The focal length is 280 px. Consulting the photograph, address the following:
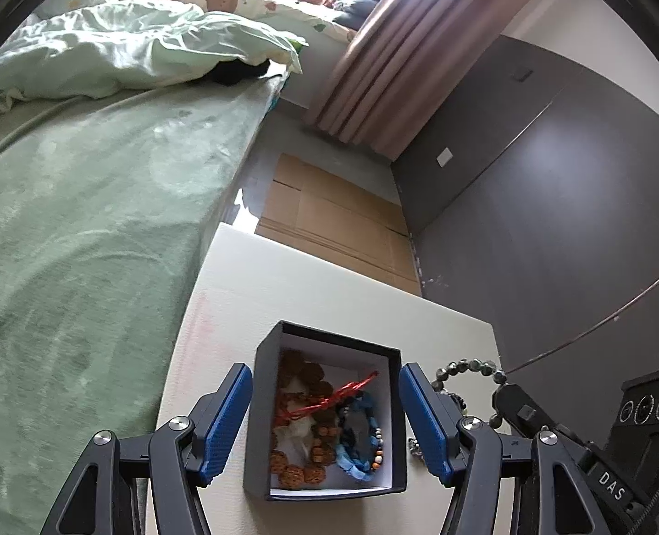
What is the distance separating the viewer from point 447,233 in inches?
41.82

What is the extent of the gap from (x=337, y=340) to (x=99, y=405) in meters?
0.18

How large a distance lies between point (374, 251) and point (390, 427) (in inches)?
37.20

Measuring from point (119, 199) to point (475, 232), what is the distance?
1020 mm

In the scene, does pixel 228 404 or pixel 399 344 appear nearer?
pixel 228 404

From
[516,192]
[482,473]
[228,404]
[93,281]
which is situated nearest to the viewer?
[482,473]

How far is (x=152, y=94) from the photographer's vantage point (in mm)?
343

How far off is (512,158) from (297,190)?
0.84 m

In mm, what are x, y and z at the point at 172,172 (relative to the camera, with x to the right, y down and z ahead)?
(-182, -116, 282)

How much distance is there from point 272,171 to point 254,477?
43.78 inches

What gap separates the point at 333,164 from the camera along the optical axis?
4.467 feet

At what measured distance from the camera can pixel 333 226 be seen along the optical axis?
106.8 centimetres

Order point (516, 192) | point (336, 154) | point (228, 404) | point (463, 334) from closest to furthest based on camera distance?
1. point (228, 404)
2. point (463, 334)
3. point (516, 192)
4. point (336, 154)

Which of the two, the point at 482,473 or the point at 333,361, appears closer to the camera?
the point at 482,473

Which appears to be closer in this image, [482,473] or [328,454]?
[482,473]

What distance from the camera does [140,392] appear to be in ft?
0.50

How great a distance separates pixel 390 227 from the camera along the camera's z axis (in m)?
1.26

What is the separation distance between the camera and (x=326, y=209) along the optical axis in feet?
3.66

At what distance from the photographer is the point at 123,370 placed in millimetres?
154

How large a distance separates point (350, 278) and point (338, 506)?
231 millimetres

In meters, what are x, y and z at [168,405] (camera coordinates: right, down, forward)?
(-0.112, 0.093, 0.155)

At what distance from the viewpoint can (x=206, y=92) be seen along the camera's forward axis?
421 mm

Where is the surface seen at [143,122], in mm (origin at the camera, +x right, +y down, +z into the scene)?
(-264, -218, 303)
